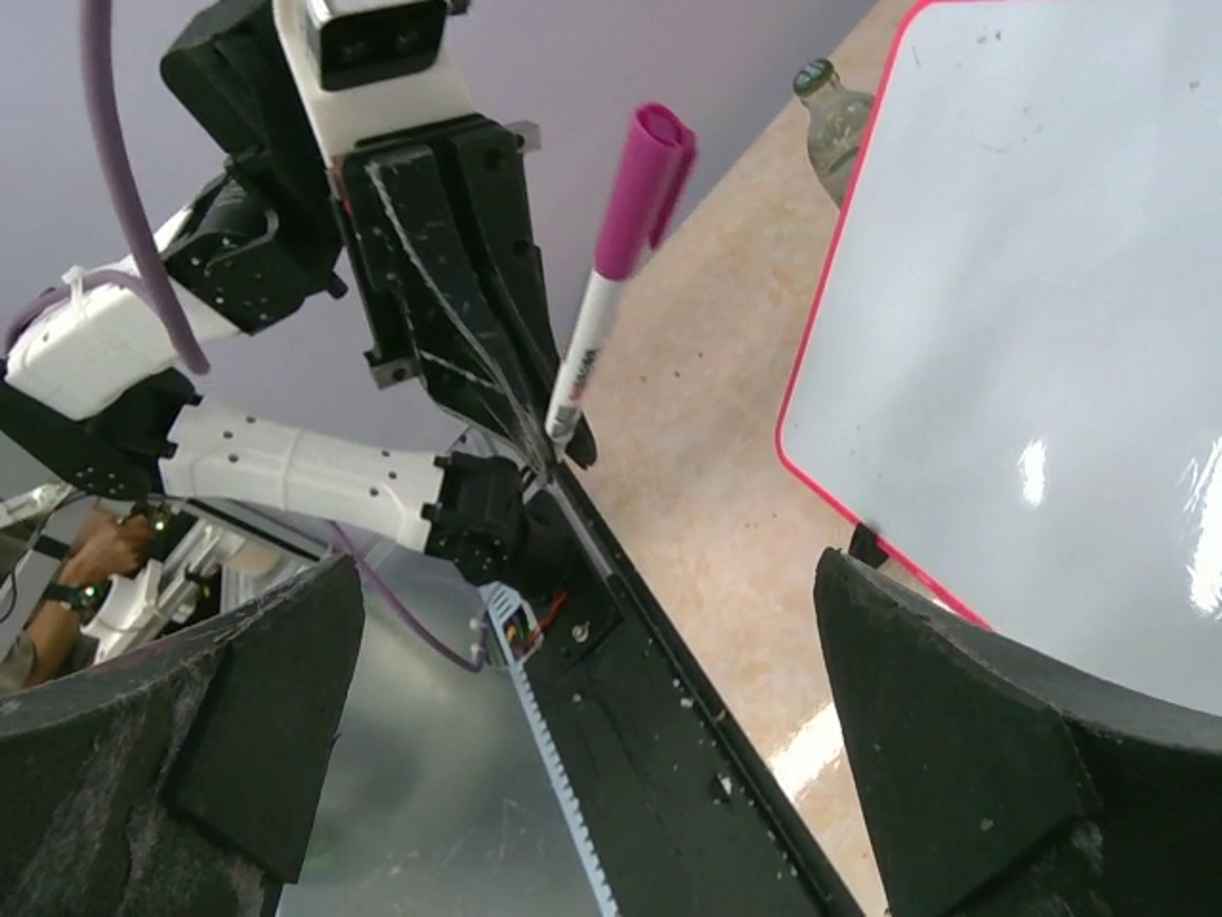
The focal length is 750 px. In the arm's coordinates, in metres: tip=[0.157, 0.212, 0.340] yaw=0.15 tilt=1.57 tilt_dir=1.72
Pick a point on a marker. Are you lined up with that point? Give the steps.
Marker: at (659, 148)
Spot straight below the gripper: (1043, 860)
Offset right in the picture ≈ 0.046 m (measured parallel to the ground, though from here the point appears left of the landing spot)
Offset up in the picture ≈ 0.061 m
Picture right, in the arm's axes = (cos(yaw), sin(yaw)) = (cos(0.15), sin(0.15)) = (0.989, 0.149)
Picture up, in the arm's axes = (-sin(yaw), cos(yaw)) = (-0.149, 0.989)
Move = offset right × picture right + offset up × picture up = 0.046 × (0.989, 0.149) + 0.061 × (-0.149, 0.989) = (0.036, 0.067) m
Goal = tip + move = (0.157, 0.212) + (0.036, 0.067) = (0.193, 0.279) m
Length of the move = √(0.036² + 0.067²) = 0.076 m
Lined up (within 0.02 m)? 0.076 ≥ 0.02, so no
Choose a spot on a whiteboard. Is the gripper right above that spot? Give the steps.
Whiteboard: at (1003, 400)
Spot straight below the gripper: (1043, 860)
Offset right in the picture ≈ 0.071 m (measured parallel to the ground, though from here the point appears left of the landing spot)
Offset up in the picture ≈ 0.187 m
Picture right, in the arm's axes = (cos(yaw), sin(yaw)) = (cos(0.15), sin(0.15)) = (0.989, 0.149)
Picture up, in the arm's axes = (-sin(yaw), cos(yaw)) = (-0.149, 0.989)
Move = offset right × picture right + offset up × picture up = 0.071 × (0.989, 0.149) + 0.187 × (-0.149, 0.989) = (0.042, 0.196) m
Goal = tip + move = (0.157, 0.212) + (0.042, 0.196) = (0.199, 0.408) m
Length of the move = √(0.042² + 0.196²) = 0.200 m
Lined up (within 0.02 m)? 0.200 ≥ 0.02, so no
